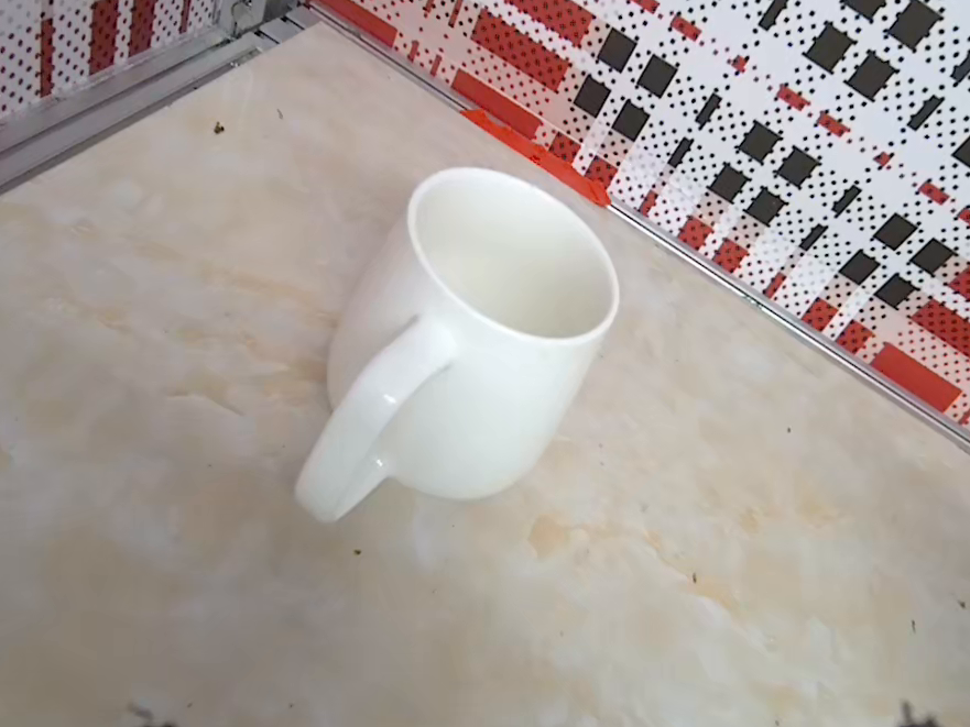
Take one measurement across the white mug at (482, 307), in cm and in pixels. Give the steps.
True span ≈ 11.5 cm
Edges: (391, 478), (545, 193)
Span in pixels = √((545 − 391)² + (478 − 193)²) = 324 px
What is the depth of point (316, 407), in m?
0.287
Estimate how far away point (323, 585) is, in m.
0.246
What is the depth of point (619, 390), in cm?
37.4
